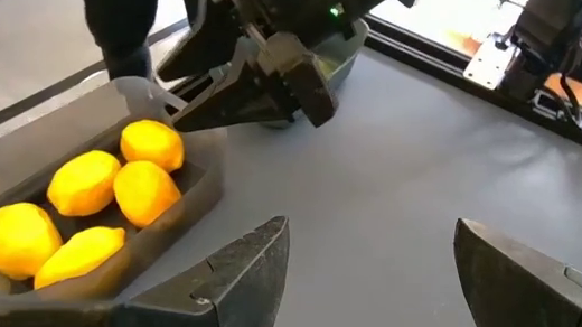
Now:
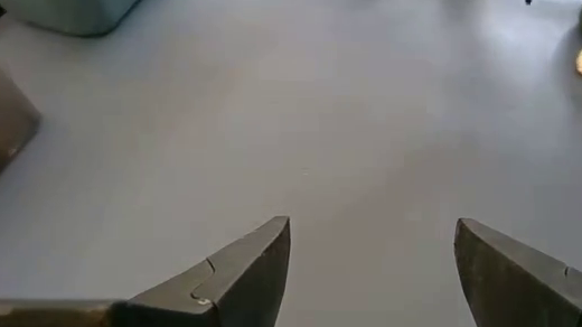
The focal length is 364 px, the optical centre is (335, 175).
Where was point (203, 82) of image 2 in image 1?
[357, 197]
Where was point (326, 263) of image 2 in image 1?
out of view
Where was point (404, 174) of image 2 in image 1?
out of view
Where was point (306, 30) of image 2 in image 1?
[448, 173]
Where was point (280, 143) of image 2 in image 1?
[418, 277]
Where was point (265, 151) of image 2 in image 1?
[405, 281]
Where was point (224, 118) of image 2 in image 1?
[372, 237]
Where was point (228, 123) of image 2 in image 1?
[375, 244]
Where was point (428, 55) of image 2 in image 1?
[554, 228]
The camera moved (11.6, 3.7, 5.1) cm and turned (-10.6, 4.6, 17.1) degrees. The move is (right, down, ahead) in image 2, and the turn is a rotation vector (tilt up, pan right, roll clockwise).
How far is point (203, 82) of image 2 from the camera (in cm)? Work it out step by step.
Match in image 1: (357, 197)
Lens distortion: small
Without the rotation = (357, 197) rotated by (10.6, -4.6, -17.1) degrees = (324, 127)
Parallax in x = 324 - 203 = 121 px
Pixels from centre = 324 - 335 = -11 px
Depth = (focal length * move right - pixels from centre * move ahead) / parallax = (364 * 11.6 - (-11) * 5.1) / 121 = (4222.4 - (-56.1)) / 121 = 4278.5 / 121 = 35.4 cm
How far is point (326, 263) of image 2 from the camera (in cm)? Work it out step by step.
Match in image 1: out of view, so can't triangulate
Depth by eye ≈ 26.6 cm
